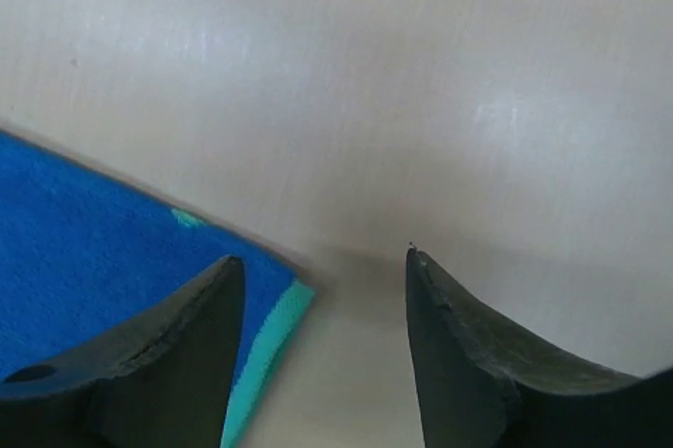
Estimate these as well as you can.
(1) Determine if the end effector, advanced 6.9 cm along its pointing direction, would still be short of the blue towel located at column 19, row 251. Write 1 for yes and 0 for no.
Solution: 0
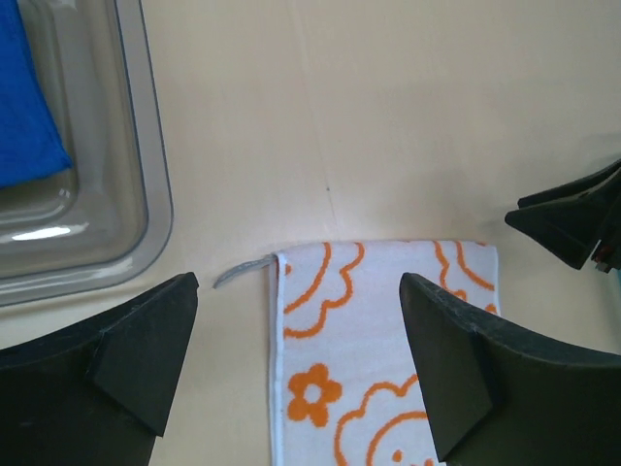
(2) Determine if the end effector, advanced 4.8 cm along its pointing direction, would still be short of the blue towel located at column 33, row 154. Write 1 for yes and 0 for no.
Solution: 1
